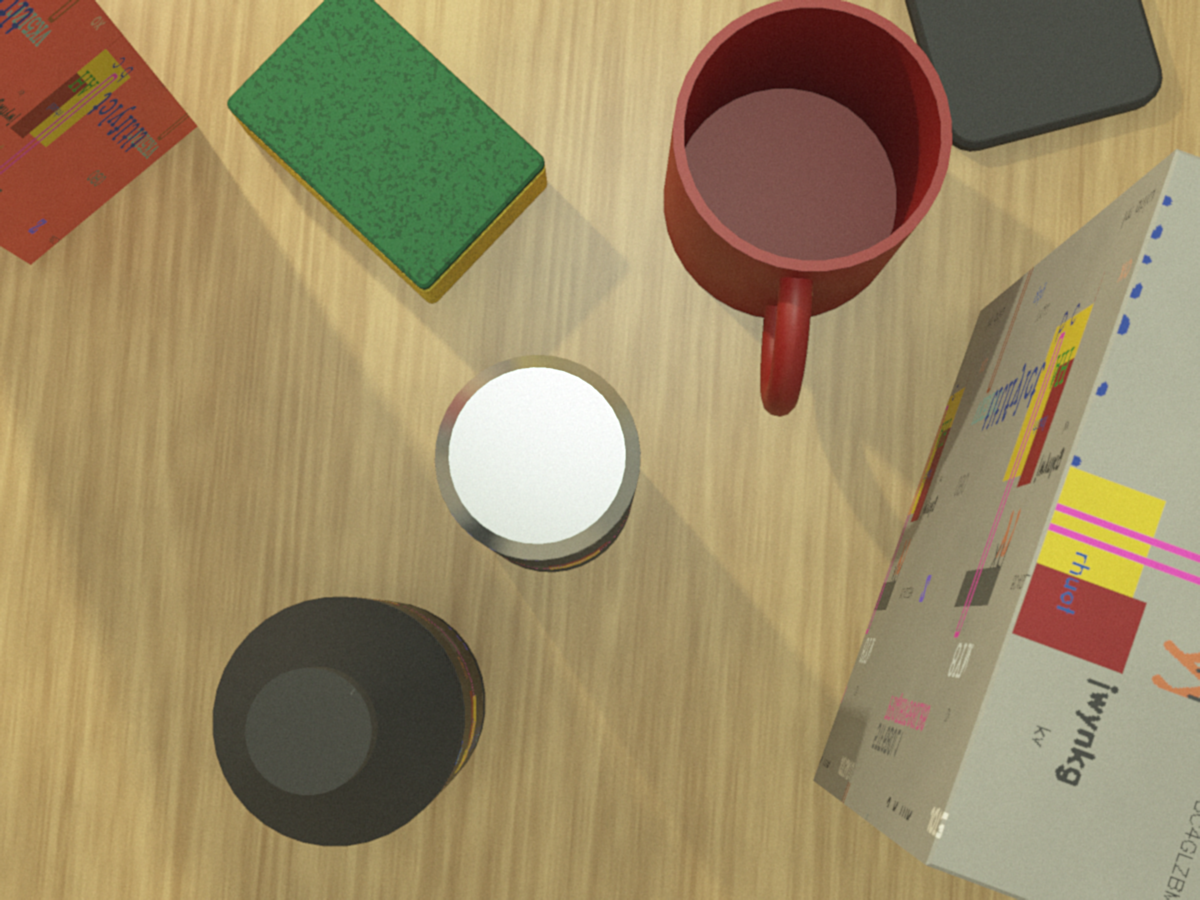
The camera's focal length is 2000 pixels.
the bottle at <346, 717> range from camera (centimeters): 47
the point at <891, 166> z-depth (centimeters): 65
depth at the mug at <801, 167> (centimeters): 65
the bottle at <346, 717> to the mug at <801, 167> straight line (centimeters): 26
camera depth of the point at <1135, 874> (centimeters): 41
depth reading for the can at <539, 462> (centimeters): 51
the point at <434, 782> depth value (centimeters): 52
